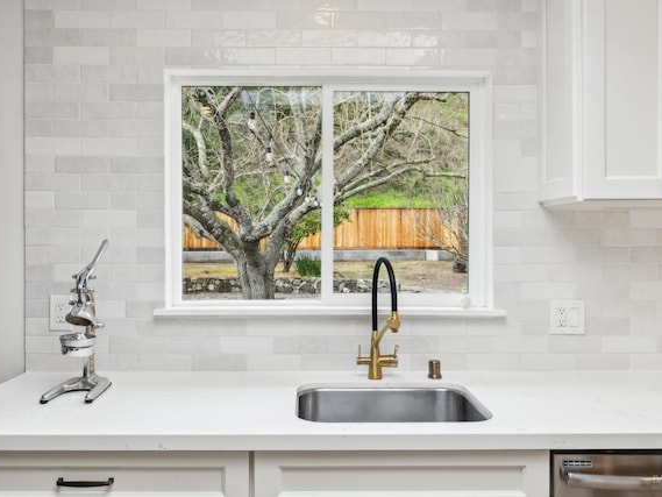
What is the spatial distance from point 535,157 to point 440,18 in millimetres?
640

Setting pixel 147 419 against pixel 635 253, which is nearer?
pixel 147 419

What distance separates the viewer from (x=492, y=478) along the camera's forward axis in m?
1.44

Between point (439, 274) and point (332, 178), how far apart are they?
575mm

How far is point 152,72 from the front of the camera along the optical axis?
6.57ft

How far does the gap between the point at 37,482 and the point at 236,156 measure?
130 cm

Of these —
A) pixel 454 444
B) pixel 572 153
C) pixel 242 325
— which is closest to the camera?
pixel 454 444

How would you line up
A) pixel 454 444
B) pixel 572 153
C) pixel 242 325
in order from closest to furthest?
pixel 454 444 < pixel 572 153 < pixel 242 325

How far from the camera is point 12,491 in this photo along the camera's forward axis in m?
1.40

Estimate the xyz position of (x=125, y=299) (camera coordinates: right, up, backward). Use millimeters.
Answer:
(-777, -193, -2015)

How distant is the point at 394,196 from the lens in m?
2.15

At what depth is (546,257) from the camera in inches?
80.8

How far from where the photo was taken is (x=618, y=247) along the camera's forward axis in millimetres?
2056

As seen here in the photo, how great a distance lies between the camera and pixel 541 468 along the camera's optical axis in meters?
1.42

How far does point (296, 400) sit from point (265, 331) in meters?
0.38

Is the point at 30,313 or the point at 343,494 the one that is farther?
the point at 30,313

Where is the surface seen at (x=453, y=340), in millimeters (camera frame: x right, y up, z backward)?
(464, -349, -2052)

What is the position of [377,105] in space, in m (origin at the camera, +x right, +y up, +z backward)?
(0.18, 0.57, -2.14)

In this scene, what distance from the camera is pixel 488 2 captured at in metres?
2.04

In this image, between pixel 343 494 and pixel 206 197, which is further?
pixel 206 197

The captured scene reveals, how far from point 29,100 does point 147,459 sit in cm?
140

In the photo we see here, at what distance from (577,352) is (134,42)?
6.68 feet

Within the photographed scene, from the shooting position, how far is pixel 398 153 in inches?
84.8
